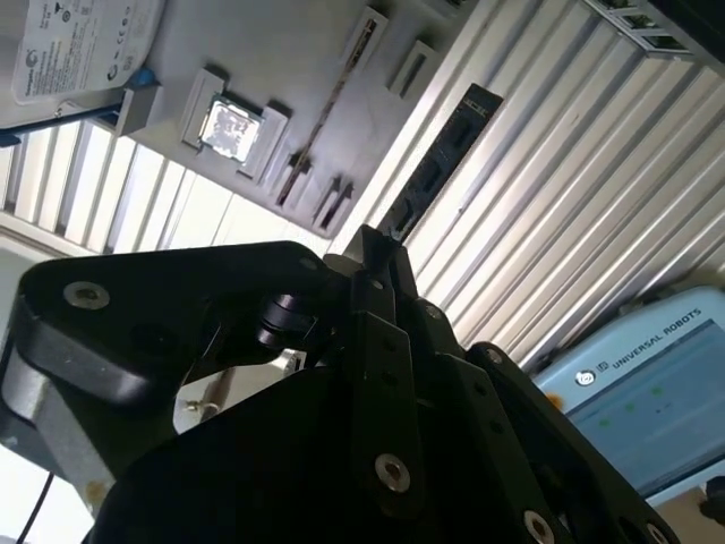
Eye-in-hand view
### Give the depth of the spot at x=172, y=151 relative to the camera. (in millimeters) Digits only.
325

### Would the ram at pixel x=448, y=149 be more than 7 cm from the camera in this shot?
Yes.

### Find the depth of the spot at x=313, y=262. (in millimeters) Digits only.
117

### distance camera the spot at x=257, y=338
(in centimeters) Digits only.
10.4

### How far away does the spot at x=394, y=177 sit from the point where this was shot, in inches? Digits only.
13.4

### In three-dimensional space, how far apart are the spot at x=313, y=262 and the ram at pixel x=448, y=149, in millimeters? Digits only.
58

